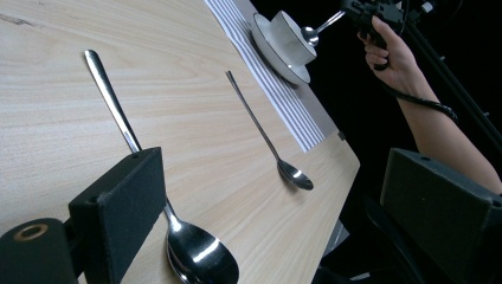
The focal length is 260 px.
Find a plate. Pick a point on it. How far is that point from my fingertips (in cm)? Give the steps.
Where the fingertips would meet: pixel (272, 159), depth ≈ 11.4 cm
Plate: pixel (294, 73), depth ≈ 48.2 cm
Forward = object depth - fingertip depth = 48.2 - 11.4 = 36.8 cm
Right of the fingertips ≈ 7.1 cm
Down from the fingertips ≈ -13.6 cm
Distance = √(forward² + right² + down²) = √(36.8² + 7.1² + (-13.6)²) = 39.9 cm
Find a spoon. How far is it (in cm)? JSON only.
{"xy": [203, 262], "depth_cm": 14.7}
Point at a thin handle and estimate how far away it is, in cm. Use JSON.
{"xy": [229, 73], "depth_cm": 34.1}
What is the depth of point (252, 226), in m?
0.214
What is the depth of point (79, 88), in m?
0.164
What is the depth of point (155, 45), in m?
0.252
